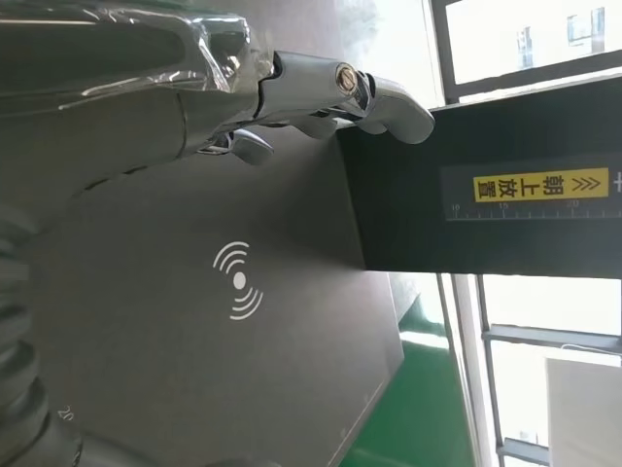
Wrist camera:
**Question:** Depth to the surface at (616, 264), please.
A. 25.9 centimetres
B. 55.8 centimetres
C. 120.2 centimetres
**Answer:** A. 25.9 centimetres

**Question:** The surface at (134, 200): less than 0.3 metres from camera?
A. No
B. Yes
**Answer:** B. Yes

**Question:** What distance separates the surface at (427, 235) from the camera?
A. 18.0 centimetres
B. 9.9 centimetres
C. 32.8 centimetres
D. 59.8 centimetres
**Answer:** C. 32.8 centimetres

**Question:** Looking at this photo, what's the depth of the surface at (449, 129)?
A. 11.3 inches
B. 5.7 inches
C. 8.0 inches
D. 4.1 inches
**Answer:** A. 11.3 inches

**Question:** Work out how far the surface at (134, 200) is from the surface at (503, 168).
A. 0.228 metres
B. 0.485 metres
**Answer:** A. 0.228 metres

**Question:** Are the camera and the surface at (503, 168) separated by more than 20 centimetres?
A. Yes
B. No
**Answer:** A. Yes

